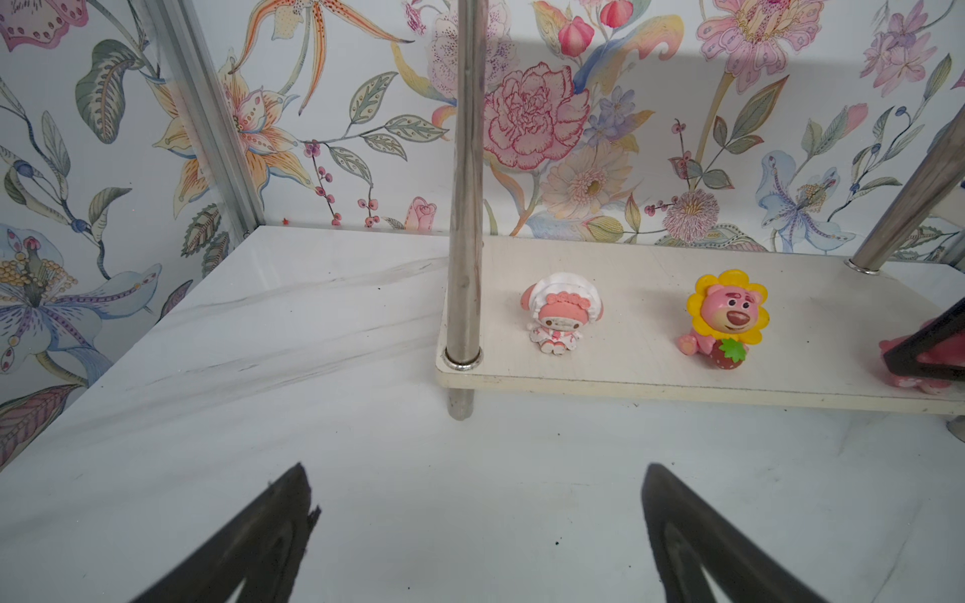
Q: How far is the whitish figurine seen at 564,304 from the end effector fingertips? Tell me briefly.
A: 15.9 cm from the fingertips.
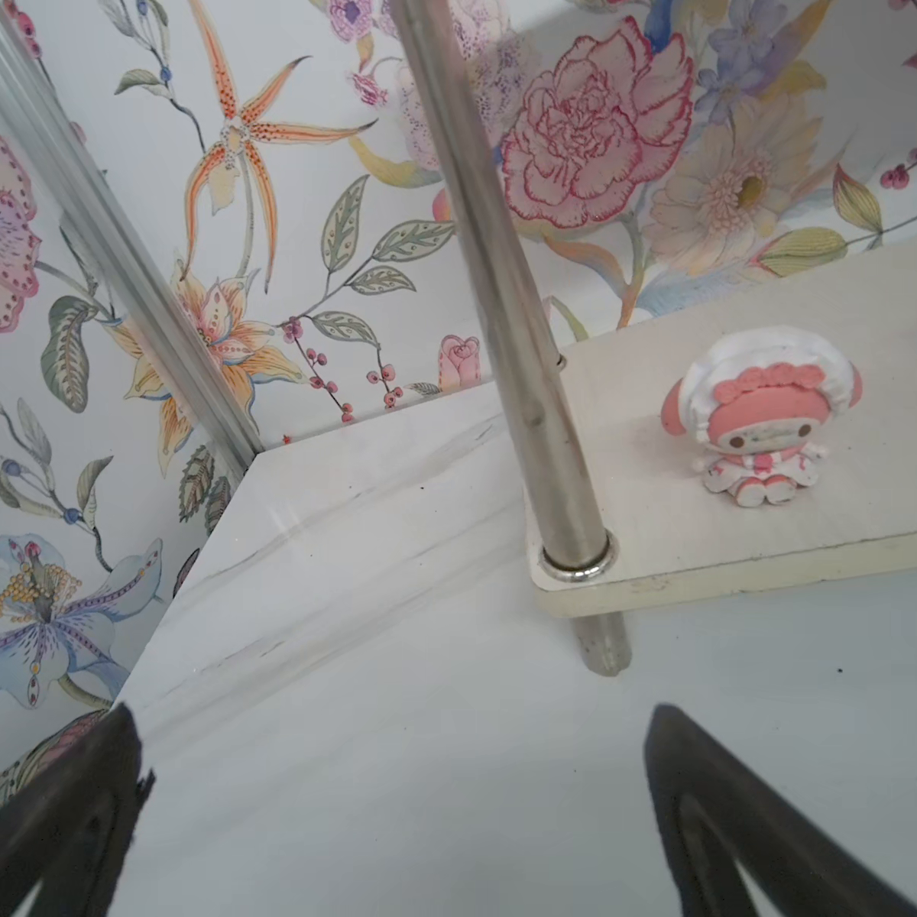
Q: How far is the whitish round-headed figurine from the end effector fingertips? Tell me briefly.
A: 16.0 cm from the fingertips.
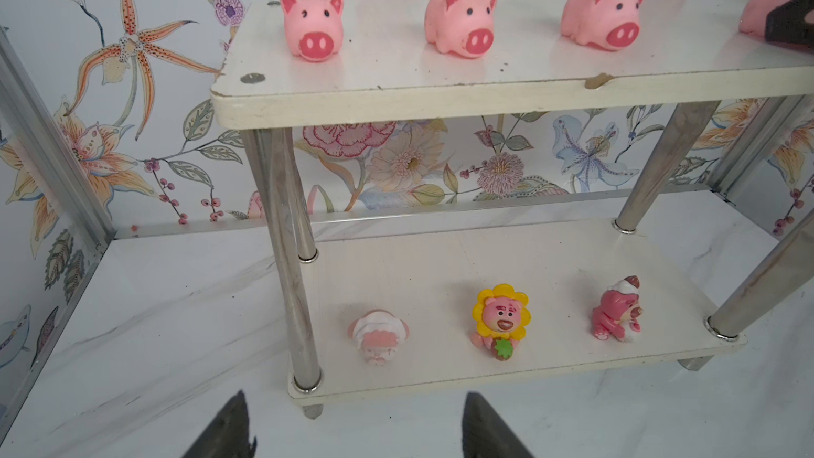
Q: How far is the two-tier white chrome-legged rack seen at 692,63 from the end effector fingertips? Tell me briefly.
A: 22.9 cm from the fingertips.
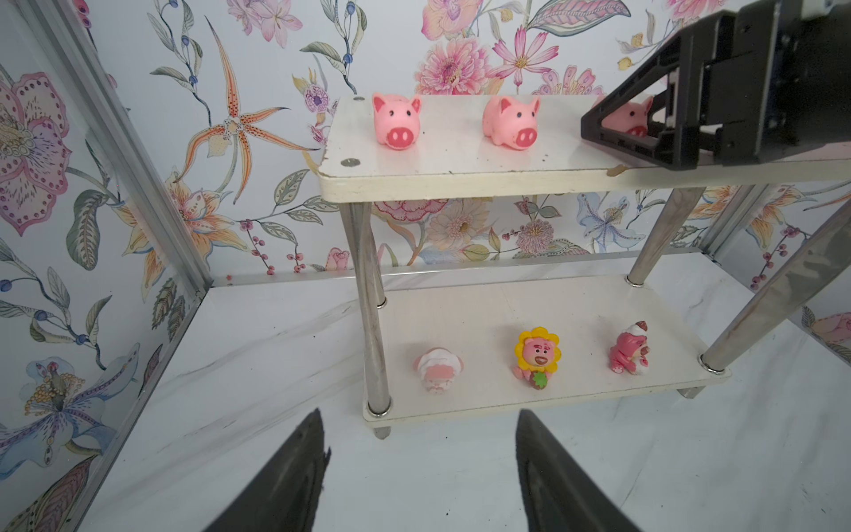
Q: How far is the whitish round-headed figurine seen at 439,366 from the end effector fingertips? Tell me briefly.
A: 25.6 cm from the fingertips.
